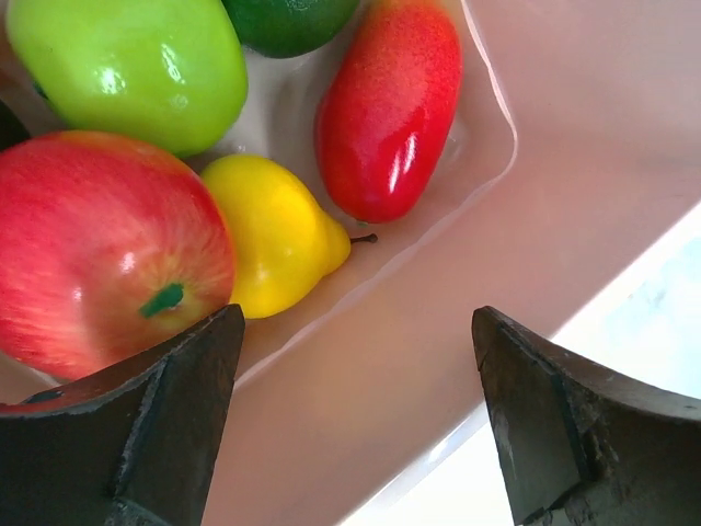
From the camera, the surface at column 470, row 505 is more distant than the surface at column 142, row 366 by 26.8 cm.
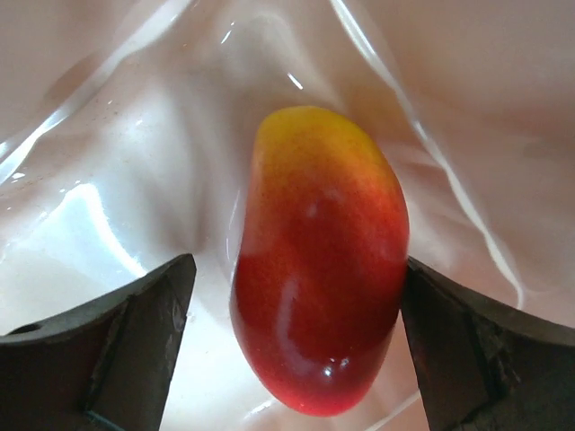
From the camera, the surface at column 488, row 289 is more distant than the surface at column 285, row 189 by 9.2 cm.
